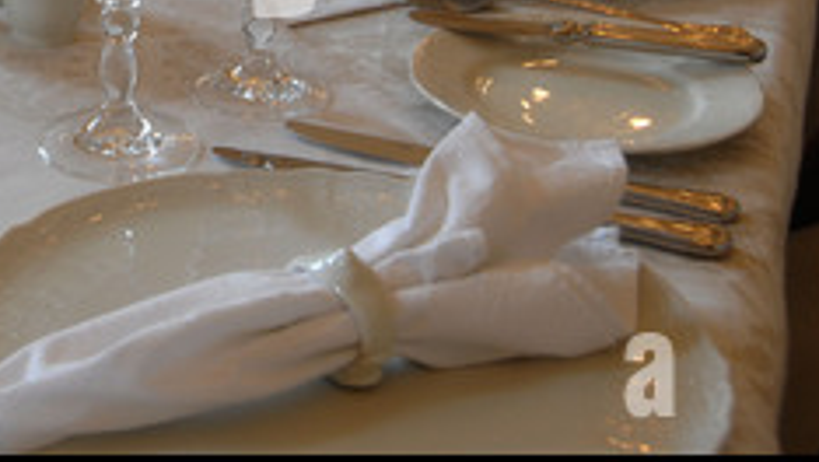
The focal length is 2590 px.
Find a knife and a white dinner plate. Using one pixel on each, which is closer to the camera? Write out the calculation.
Knife: pixel (628, 222), depth ≈ 99.9 cm
White dinner plate: pixel (306, 418), depth ≈ 88.8 cm
Compare the depths: 88.8 < 99.9
Closer to the camera: white dinner plate
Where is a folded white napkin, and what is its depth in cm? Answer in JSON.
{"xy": [393, 299], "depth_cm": 89.4}
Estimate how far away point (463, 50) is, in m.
1.136
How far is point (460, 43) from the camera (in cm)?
114.1
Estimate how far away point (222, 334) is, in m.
0.876
